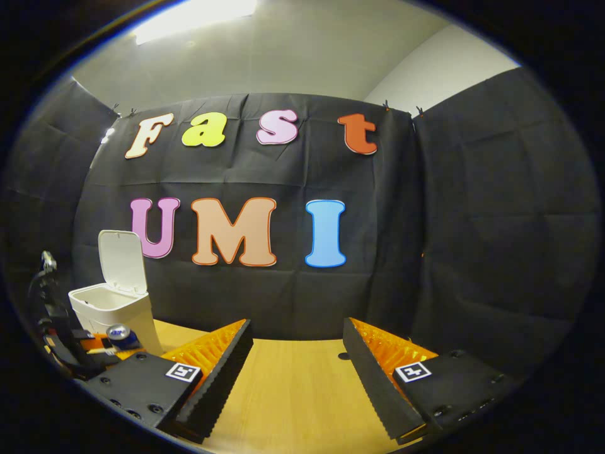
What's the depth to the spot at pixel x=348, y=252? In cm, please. Roughly 79.9cm
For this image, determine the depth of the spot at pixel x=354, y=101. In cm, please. Roughly 98.6cm
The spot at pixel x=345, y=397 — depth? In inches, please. Roughly 13.5in
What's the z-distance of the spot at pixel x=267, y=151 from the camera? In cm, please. Roughly 87.2cm
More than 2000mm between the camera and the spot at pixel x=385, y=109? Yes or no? No
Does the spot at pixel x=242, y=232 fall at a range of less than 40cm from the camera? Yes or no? No
